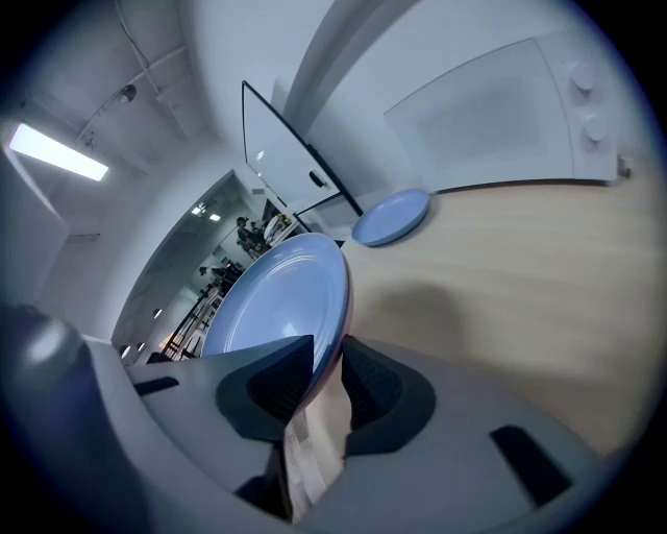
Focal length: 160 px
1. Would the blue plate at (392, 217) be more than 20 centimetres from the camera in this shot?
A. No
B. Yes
B.
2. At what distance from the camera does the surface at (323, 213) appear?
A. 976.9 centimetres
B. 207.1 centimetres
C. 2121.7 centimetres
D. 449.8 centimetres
B.
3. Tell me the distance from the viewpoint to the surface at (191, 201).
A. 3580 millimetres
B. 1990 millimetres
B.
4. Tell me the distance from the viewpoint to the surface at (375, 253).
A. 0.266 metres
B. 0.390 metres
B.
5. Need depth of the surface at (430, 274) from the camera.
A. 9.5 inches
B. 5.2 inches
A.
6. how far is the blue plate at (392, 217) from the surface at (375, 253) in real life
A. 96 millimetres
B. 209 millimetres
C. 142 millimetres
C.
